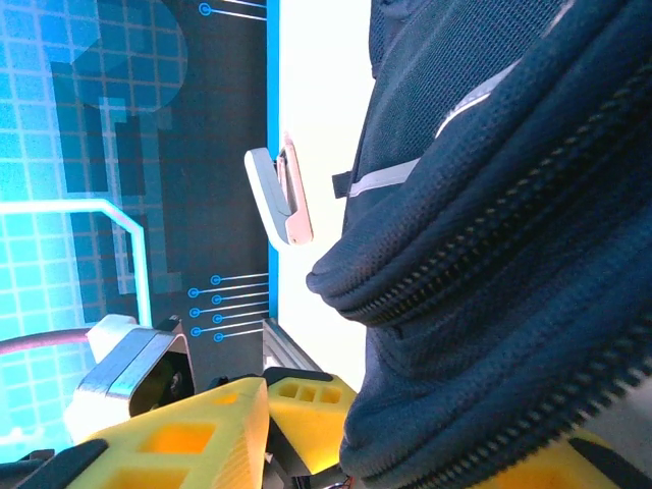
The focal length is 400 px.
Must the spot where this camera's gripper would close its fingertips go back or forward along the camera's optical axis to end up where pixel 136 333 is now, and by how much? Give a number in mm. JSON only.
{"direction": "forward", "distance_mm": 74}

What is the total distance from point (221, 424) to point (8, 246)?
653mm

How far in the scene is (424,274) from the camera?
6.0cm

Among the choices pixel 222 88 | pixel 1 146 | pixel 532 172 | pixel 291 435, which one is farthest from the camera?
pixel 222 88

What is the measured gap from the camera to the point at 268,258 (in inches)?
28.97

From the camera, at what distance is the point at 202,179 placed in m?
0.66

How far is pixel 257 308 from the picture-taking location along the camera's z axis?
2.469 feet

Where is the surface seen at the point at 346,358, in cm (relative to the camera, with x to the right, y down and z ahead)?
(2.3, 13.2, 48.0)

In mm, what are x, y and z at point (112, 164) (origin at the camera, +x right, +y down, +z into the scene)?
(-321, -126, 592)

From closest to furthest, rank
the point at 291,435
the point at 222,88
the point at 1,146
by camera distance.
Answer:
the point at 291,435
the point at 1,146
the point at 222,88

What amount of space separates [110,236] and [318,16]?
17.28 inches

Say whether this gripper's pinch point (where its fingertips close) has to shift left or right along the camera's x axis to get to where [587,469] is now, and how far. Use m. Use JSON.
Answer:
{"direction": "right", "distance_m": 0.035}

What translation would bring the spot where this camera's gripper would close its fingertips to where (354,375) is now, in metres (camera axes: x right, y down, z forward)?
(0.030, 0.114, 0.376)

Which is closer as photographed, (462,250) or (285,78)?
(462,250)

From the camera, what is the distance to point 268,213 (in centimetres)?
52.1

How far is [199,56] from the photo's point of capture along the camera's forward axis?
60.9 centimetres

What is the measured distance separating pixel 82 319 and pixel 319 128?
47.6 cm

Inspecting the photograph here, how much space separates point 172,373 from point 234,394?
107mm

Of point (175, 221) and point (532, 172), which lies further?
point (175, 221)

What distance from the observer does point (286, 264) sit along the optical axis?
617 millimetres

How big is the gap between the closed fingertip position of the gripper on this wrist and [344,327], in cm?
39.1

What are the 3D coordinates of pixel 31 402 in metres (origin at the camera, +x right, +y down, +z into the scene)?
(-0.461, 0.240, 0.614)

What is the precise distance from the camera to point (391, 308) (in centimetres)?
6.7

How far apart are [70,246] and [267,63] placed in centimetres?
41.7

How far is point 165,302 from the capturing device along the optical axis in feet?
2.21

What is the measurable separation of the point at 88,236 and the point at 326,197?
38.1 centimetres
